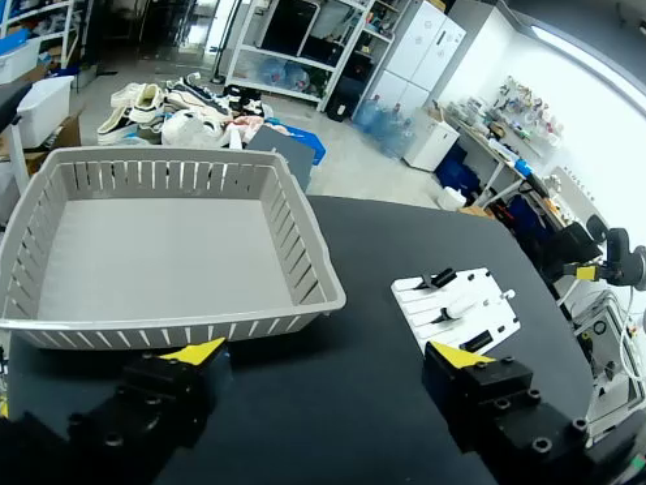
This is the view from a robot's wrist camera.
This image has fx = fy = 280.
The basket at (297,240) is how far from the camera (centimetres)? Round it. 32
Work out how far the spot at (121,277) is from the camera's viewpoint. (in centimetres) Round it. 24
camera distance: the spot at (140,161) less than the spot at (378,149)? yep
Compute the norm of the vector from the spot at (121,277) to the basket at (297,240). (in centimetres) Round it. 21
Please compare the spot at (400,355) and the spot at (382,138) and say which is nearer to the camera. spot at (400,355)
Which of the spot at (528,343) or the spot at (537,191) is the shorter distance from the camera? spot at (528,343)
